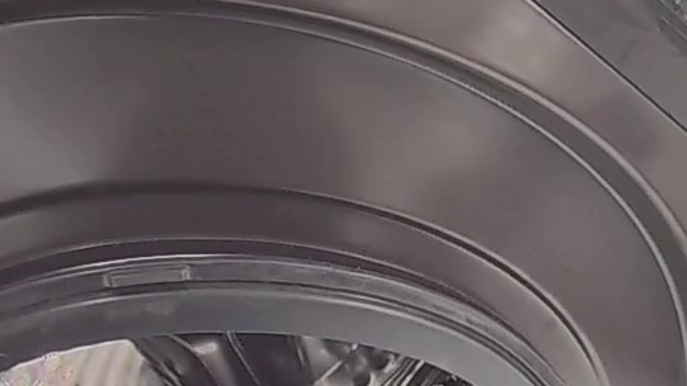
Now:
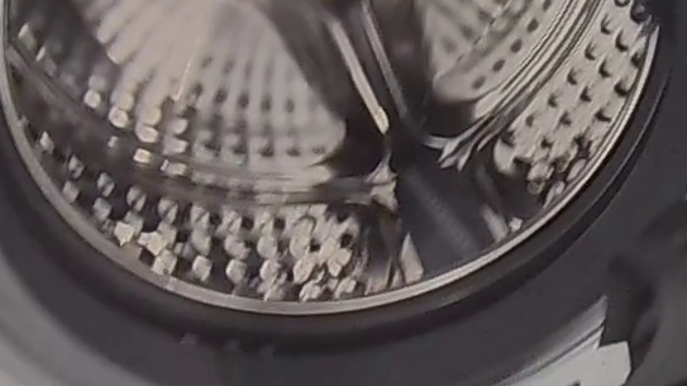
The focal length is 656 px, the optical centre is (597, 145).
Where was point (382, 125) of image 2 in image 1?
out of view
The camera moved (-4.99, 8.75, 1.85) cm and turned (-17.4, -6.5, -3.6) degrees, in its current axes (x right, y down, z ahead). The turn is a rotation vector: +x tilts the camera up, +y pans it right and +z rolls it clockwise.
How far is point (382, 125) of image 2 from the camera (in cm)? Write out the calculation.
In image 1: out of view, so can't triangulate
Estimated depth ≈ 56.8 cm
